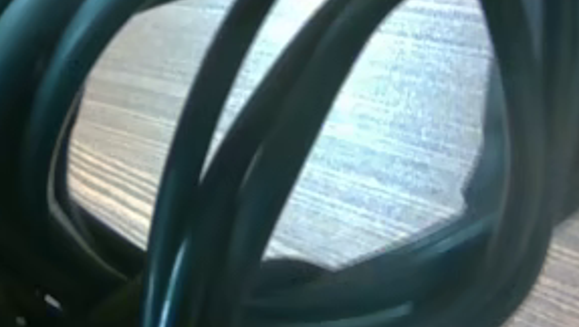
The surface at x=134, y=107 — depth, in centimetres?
The surface at x=134, y=107 sits about 37.9 centimetres away.
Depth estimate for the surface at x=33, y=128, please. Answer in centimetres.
It's 7.5 centimetres away.
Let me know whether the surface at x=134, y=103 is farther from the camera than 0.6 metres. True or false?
false
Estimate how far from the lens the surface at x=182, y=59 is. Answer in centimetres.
Its depth is about 36.3 centimetres.
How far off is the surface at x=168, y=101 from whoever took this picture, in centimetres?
It's 36.6 centimetres away.
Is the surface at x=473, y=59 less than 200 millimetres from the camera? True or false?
false
